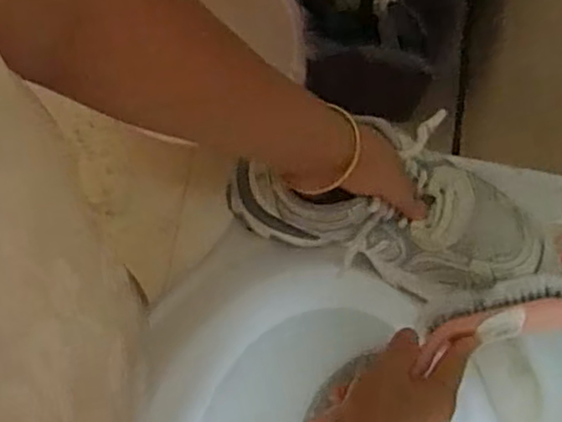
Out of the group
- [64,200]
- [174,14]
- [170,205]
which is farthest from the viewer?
[170,205]

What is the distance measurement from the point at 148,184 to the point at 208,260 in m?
0.797

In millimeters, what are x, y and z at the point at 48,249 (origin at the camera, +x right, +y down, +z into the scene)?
(-84, 14, 231)

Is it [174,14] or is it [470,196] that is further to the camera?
[470,196]

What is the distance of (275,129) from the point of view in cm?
40.6

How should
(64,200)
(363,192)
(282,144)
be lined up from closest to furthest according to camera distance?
(64,200) < (282,144) < (363,192)

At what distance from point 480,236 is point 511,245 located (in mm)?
25

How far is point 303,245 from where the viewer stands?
535mm

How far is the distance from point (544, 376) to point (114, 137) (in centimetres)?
98.8

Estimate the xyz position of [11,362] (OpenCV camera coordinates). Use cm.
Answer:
(-8.7, 4.9, 20.5)

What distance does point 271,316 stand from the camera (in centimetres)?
56.1

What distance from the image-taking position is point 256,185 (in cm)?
49.6

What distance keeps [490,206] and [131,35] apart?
29.1 cm

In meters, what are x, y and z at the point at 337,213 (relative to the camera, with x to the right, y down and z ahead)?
(0.040, 0.002, 0.468)

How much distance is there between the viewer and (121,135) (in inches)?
51.34

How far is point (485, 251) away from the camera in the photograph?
1.608 feet

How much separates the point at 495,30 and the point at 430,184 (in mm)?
724

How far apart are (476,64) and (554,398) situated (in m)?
0.764

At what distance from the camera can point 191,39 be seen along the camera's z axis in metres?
0.365

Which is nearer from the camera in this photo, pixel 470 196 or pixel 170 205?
pixel 470 196

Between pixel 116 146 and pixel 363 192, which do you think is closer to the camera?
pixel 363 192

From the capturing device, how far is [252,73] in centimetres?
39.2

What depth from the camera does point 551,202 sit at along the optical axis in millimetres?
559
